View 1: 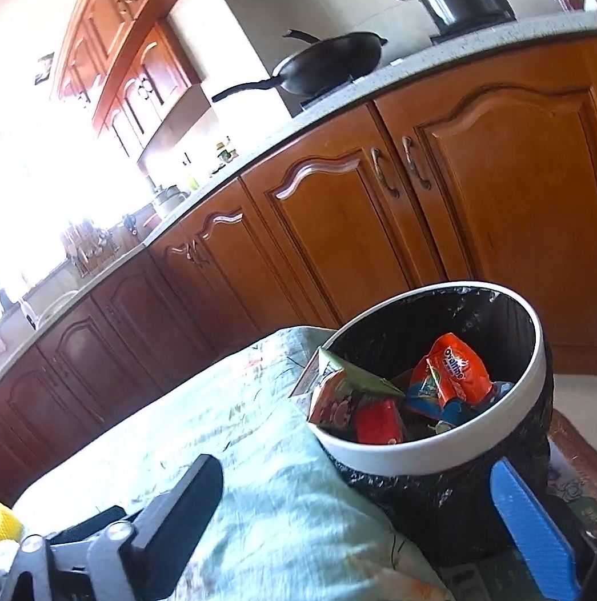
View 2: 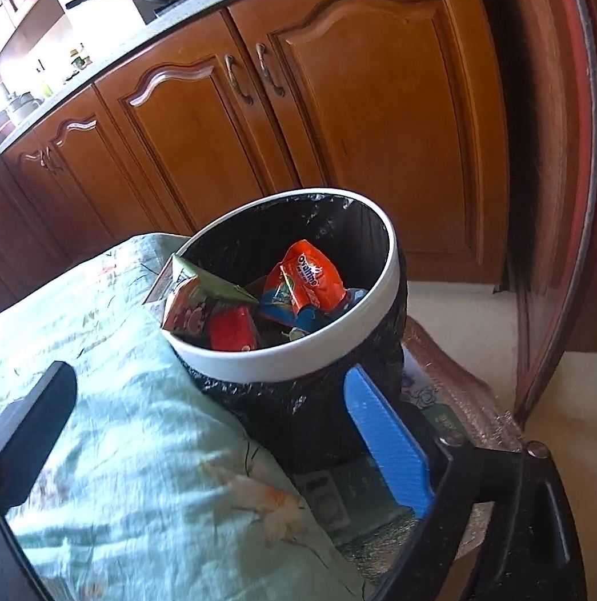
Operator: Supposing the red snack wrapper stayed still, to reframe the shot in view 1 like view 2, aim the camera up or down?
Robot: down
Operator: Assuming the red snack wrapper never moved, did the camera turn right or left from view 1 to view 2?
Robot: right
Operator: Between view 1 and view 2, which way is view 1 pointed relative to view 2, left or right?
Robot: left
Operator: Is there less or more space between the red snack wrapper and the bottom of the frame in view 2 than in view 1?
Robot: more
